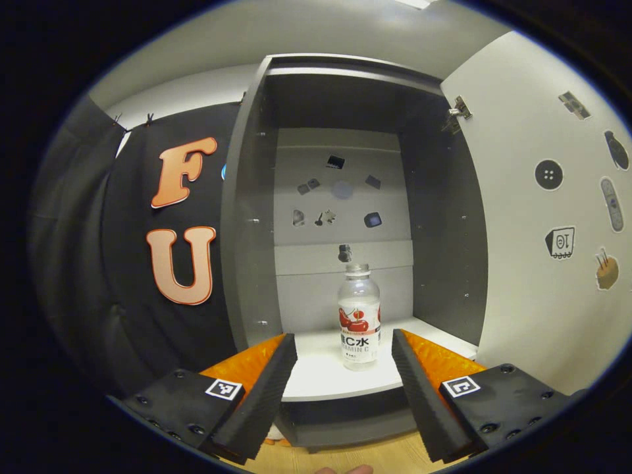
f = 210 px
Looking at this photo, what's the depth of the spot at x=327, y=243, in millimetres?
About 583 mm
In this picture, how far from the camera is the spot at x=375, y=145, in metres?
About 0.616 m
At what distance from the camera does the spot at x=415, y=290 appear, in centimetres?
About 56.2 cm
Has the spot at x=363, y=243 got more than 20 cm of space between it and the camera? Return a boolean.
True
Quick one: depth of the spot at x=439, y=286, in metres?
About 0.441 m
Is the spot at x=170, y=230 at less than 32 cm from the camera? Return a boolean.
False
